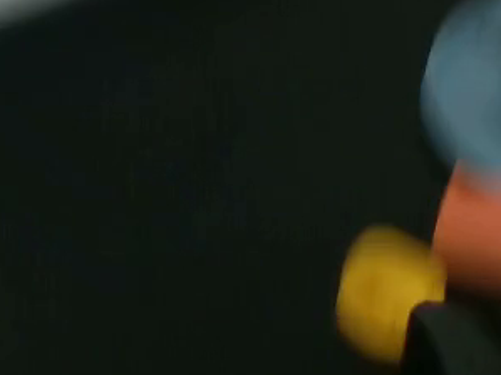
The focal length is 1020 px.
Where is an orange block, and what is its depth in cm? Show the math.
Pixel: (485, 213)
Edge pixels: (464, 285), (492, 181)
Size in pixels = √((492 − 464)² + (285 − 181)²) = 108 px
Actual size ≈ 5.1 cm
Distance from the camera = focal length × actual size / size in pixels = 1020 × 5.1 / 108 = 48.2 cm
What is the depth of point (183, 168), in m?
0.553
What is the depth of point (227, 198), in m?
0.535
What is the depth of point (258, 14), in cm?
62.3
